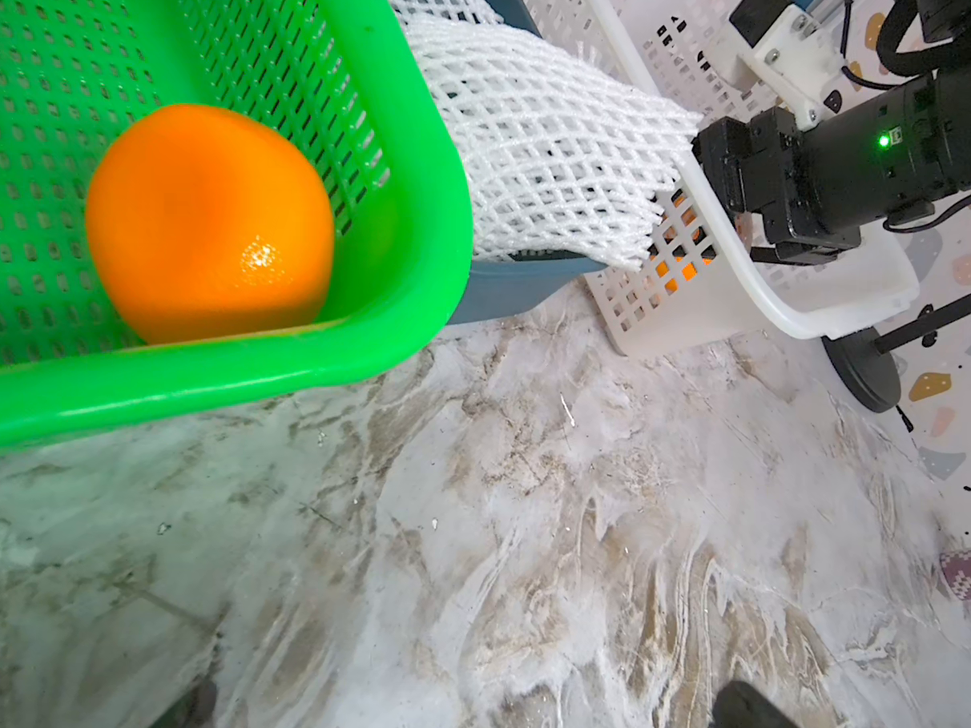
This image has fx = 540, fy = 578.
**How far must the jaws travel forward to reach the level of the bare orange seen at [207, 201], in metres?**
~0.094 metres

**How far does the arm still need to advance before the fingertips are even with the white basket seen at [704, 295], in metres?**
~0.199 metres

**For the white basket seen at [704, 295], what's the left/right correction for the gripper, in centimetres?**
12.0 centimetres right

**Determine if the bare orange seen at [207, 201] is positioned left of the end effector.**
Yes

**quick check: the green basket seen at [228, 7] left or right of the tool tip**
Left

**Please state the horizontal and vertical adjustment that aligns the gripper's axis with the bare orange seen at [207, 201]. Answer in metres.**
0.070 metres left, then 0.069 metres up

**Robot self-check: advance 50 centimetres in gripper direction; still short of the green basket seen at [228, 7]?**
No

